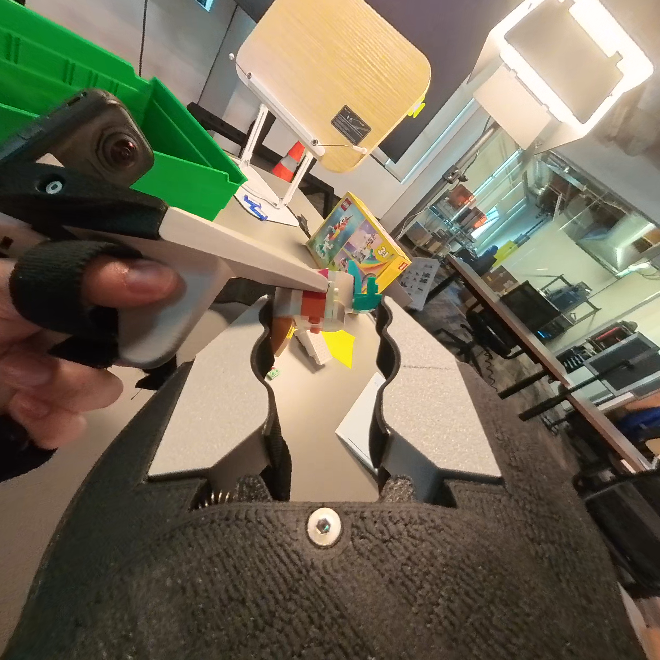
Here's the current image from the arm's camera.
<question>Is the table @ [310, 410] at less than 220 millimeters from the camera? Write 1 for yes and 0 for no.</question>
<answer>0</answer>
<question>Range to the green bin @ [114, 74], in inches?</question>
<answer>Estimated at 13.9 inches.</answer>
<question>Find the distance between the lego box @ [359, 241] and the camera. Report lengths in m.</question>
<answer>Roughly 0.533 meters from the viewpoint.</answer>
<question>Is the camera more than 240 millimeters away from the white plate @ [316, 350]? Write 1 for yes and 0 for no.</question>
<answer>1</answer>
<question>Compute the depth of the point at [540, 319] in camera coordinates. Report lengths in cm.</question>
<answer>It's about 281.3 centimeters away.</answer>
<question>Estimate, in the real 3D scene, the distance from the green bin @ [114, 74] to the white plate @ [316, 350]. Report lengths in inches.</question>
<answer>About 16.8 inches.</answer>
